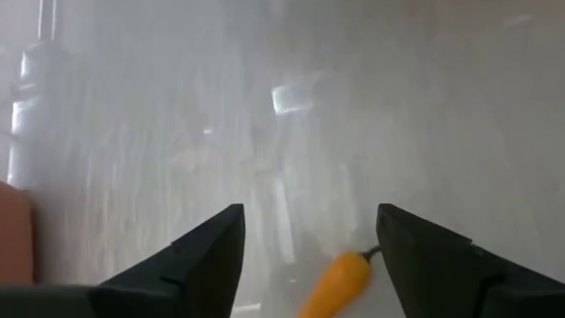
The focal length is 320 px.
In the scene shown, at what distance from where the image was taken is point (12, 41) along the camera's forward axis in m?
0.256

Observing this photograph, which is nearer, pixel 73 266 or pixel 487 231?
pixel 487 231

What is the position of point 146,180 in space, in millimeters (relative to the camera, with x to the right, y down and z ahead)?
(-78, 13, 184)

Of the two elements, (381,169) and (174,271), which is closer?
(174,271)

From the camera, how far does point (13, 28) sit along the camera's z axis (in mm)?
260

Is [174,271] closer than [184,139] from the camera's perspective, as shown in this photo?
Yes

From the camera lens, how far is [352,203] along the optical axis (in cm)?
15.1

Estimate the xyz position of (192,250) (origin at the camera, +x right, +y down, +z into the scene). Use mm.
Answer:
(-20, 21, 72)

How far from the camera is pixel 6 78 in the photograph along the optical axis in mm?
245

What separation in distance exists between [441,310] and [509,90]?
0.122 m

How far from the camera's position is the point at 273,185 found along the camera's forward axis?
0.164 m

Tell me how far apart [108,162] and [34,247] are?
6.8 centimetres

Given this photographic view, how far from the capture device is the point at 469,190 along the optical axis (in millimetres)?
140

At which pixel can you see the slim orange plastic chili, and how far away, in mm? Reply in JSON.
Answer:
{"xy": [329, 295], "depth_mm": 137}

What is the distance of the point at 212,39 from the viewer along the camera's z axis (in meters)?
0.201

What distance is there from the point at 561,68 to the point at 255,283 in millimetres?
172

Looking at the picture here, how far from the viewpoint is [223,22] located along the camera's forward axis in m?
0.203

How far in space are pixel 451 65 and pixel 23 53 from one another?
11.76 inches
